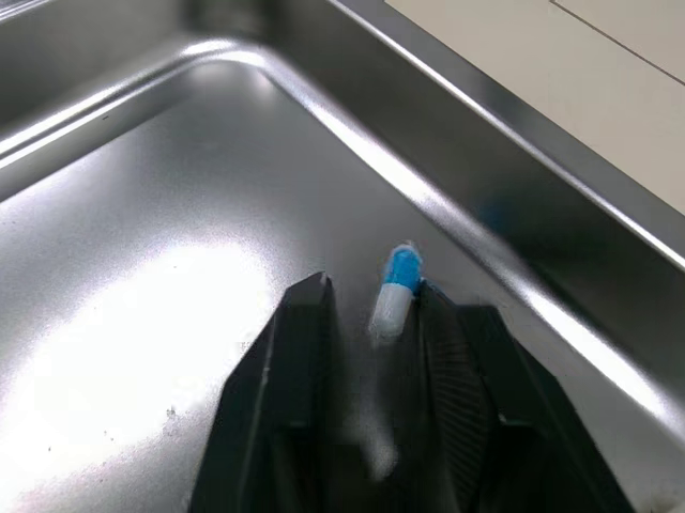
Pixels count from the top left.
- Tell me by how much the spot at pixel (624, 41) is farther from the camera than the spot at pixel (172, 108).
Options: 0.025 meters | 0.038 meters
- 0.038 meters
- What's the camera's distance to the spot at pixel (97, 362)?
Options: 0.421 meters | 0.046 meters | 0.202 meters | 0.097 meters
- 0.097 meters
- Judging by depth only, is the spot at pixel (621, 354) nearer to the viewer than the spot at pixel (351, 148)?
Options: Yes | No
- Yes
